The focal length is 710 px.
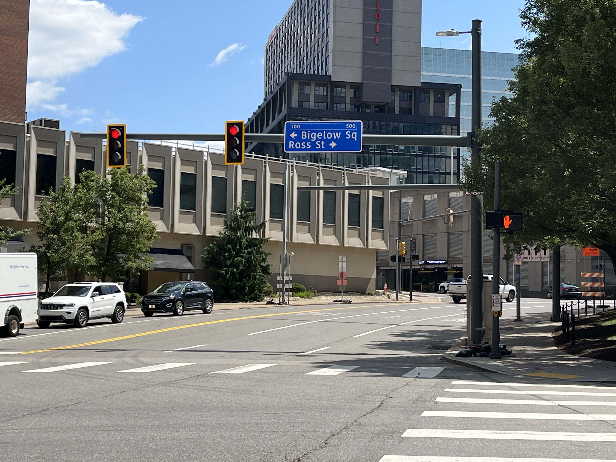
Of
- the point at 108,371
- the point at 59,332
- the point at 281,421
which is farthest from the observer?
the point at 59,332

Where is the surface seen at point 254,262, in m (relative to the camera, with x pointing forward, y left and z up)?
(50.94, 3.83, -2.27)

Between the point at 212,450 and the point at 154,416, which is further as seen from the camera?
the point at 154,416

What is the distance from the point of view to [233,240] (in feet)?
171

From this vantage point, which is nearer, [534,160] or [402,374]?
[402,374]

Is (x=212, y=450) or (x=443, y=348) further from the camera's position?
(x=443, y=348)

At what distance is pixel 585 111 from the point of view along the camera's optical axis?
657 inches

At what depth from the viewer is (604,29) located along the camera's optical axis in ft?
51.2

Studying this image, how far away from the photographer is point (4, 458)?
261 inches

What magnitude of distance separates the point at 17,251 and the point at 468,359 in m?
29.2

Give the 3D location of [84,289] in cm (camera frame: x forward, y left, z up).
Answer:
(2903, 910, -237)

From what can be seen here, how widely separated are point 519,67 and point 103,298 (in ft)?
60.5

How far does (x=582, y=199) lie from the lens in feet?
60.3

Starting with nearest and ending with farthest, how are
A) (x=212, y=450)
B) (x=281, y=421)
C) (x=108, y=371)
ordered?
(x=212, y=450)
(x=281, y=421)
(x=108, y=371)

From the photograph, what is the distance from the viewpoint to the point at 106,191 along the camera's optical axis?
39469 millimetres

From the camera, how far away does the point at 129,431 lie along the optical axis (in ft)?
26.0

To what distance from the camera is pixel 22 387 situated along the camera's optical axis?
11.6m

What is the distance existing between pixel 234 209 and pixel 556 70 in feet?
123

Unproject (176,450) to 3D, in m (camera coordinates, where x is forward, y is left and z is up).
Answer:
(6.97, 1.28, -2.14)

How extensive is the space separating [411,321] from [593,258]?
1827 inches

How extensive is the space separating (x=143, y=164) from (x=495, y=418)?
3937cm

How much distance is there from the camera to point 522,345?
850 inches

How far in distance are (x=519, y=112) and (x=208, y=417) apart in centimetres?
1417
